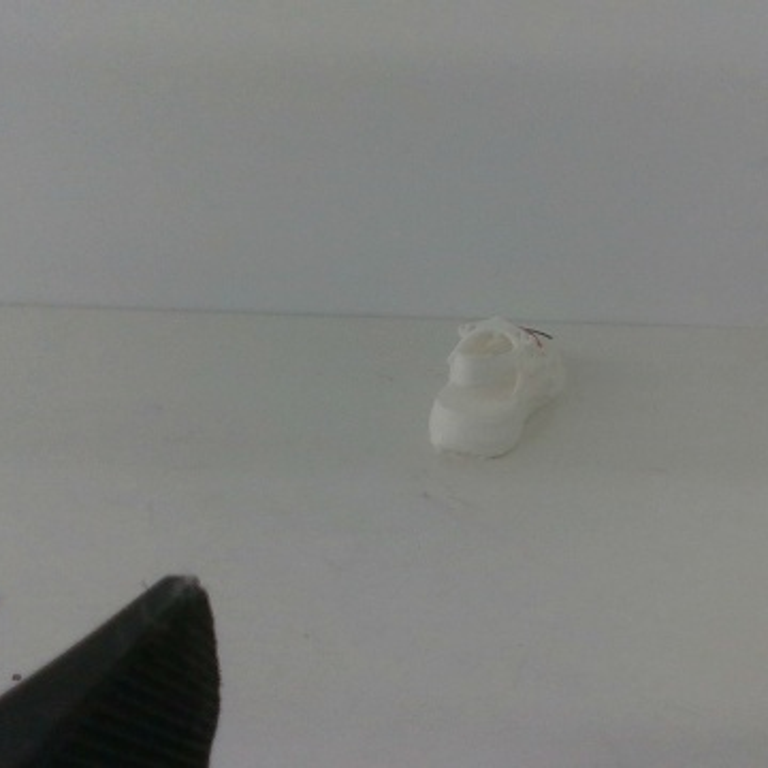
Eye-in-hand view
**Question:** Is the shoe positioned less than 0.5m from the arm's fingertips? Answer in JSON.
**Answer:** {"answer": true}

